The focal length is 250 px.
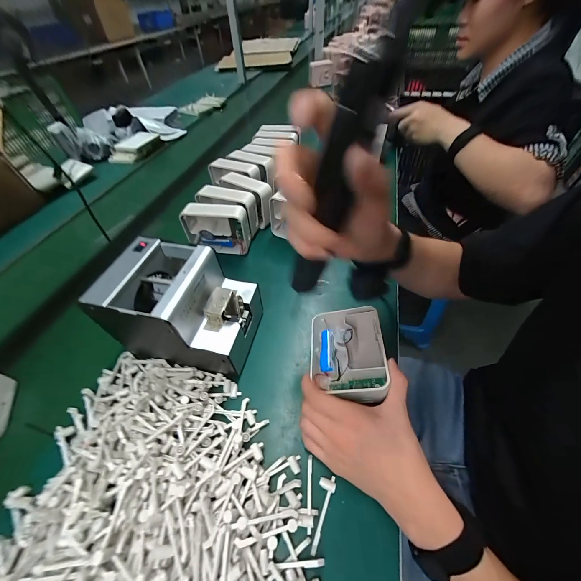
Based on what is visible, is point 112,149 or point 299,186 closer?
point 299,186

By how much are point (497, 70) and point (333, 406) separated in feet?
2.521

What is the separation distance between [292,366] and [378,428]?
159 millimetres

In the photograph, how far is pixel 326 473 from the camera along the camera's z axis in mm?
304

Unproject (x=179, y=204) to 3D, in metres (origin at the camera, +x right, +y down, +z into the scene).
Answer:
(-0.317, -0.246, 0.722)

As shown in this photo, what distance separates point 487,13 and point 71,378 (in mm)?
1092

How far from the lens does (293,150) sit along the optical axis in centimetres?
18.8

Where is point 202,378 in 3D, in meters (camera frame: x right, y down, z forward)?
(-0.130, 0.130, 0.371)

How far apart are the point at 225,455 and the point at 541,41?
3.089ft

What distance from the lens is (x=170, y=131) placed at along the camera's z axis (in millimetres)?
1006

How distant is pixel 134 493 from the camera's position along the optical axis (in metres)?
0.268

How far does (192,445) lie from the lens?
0.306 m

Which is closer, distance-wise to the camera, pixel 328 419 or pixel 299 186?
pixel 299 186

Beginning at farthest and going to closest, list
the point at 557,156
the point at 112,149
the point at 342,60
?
1. the point at 342,60
2. the point at 112,149
3. the point at 557,156

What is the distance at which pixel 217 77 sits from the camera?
1640mm

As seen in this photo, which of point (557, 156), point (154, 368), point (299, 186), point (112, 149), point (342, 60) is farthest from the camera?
point (342, 60)

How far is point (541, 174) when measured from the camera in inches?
17.69

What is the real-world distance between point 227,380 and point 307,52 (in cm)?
268.4

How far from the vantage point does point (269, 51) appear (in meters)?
1.943

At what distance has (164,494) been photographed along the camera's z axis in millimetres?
273

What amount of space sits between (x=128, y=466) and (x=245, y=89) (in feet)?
5.371

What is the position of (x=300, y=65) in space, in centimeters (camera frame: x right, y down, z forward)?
(7.0, -160.4, 179.7)
